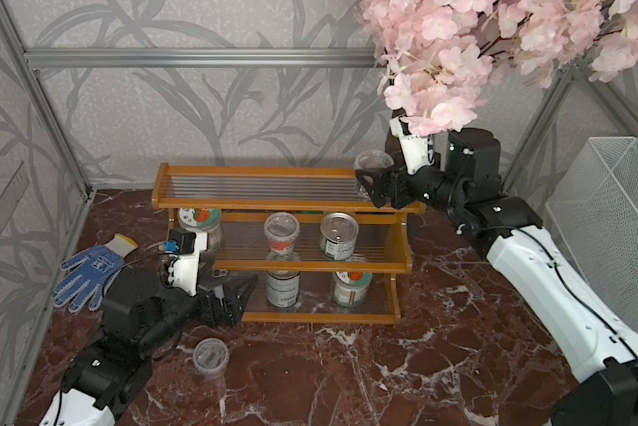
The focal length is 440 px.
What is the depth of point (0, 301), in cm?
91.7
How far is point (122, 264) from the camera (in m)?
1.06
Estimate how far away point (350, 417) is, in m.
0.84
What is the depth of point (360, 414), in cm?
85.2
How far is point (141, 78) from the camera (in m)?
1.02
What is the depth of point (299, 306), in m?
0.99
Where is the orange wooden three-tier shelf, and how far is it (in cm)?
(318, 249), 89.4 cm
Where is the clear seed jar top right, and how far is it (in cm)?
(368, 159), 80.1 cm
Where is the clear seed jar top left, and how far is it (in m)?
(210, 354), 0.866 m
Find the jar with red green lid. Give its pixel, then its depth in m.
(200, 220), 0.850 m
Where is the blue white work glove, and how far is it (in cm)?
(93, 267), 106.1 cm
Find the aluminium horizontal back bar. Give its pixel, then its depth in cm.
(38, 60), 95.2 cm
